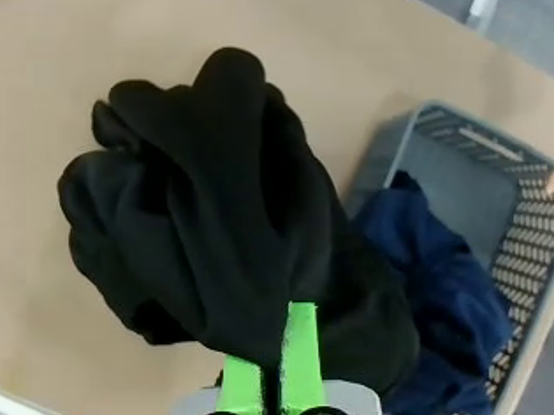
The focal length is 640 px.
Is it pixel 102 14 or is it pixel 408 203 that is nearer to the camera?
pixel 408 203

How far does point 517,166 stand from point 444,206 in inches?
3.94

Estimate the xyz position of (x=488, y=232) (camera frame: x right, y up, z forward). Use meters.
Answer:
(0.254, -0.032, 0.742)

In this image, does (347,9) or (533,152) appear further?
(347,9)

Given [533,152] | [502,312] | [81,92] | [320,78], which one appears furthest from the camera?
[320,78]

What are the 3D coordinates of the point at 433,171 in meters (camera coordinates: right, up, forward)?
(0.180, 0.041, 0.723)

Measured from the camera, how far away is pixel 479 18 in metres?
1.517

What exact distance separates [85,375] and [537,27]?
4.949ft

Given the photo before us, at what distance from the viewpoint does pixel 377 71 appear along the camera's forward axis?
2.316 ft

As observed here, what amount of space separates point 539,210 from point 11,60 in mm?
612

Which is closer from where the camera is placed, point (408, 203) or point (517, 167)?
point (408, 203)

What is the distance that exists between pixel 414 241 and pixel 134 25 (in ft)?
1.206

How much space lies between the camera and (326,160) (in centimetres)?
70.5

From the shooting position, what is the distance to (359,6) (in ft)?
2.282

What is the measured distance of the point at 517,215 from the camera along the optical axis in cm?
73.1

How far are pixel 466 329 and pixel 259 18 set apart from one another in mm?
392

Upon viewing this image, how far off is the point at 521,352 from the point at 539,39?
127.8 centimetres

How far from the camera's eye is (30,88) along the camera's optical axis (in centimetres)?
64.1

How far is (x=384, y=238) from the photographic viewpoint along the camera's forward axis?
594mm

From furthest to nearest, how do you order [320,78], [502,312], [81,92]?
[320,78] > [81,92] > [502,312]

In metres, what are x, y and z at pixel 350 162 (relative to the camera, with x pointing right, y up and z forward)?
(0.082, 0.050, 0.708)

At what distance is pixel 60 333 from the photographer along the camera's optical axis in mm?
669

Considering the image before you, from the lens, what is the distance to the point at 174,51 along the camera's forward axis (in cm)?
66.5
